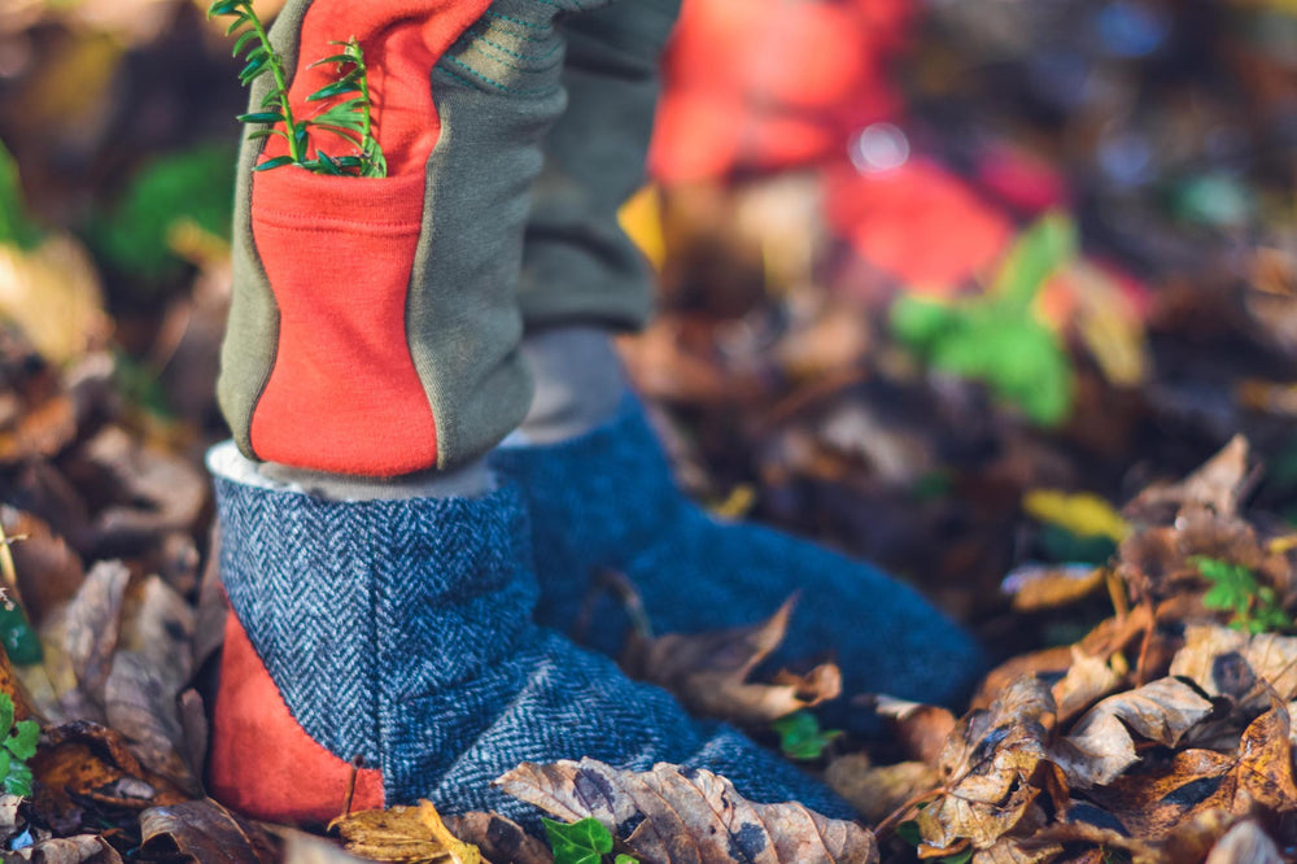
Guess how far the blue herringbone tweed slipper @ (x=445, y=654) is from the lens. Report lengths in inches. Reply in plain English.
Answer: The blue herringbone tweed slipper @ (x=445, y=654) appears at a camera distance of 14.1in.
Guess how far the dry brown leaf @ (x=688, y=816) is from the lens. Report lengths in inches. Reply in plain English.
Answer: The dry brown leaf @ (x=688, y=816) appears at a camera distance of 13.8in.
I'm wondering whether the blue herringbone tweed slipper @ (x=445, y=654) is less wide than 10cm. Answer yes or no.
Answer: yes
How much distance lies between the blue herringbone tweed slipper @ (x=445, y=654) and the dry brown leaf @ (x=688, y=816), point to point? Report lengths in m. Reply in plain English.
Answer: The dry brown leaf @ (x=688, y=816) lies at a distance from the blue herringbone tweed slipper @ (x=445, y=654) of about 0.066m.
